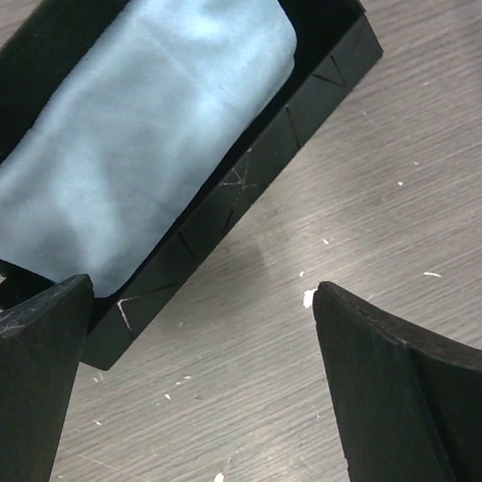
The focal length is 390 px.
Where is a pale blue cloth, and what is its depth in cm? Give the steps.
Position in the image: (122, 148)
Edges: (68, 76), (200, 185)
Size in pixels = √((200 − 68)² + (185 − 76)²) = 171 px
Actual size ≈ 6.2 cm
Depth = focal length × actual size ÷ size in pixels = 390 × 6.2 ÷ 171 = 14.1 cm
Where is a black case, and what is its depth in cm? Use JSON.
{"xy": [338, 47], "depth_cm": 14.2}
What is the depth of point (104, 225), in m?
0.15
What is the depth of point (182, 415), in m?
0.19
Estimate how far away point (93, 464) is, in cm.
18.7
